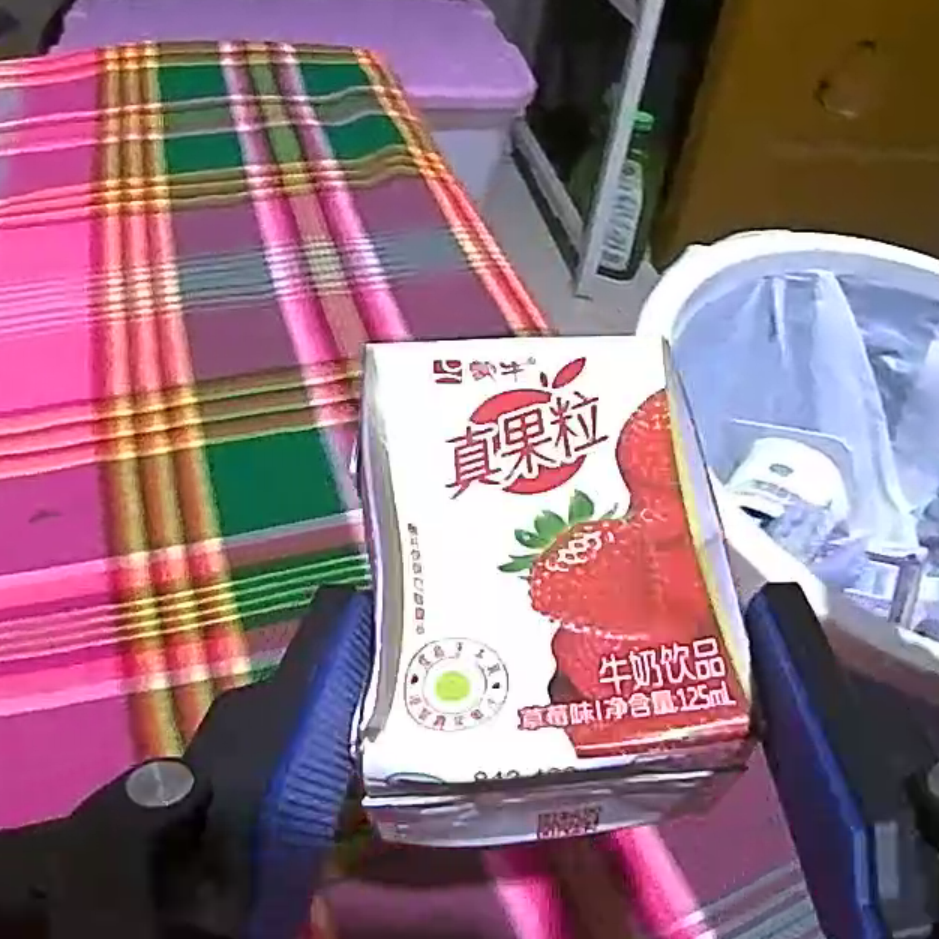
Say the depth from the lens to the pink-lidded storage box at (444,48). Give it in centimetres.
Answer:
99.9 cm from the camera.
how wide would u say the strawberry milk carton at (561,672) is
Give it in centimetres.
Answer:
I'd say 4.6 cm.
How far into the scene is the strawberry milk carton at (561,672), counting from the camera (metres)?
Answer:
About 0.109 m.
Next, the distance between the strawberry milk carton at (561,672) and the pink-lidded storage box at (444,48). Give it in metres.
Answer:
Looks like 0.983 m.
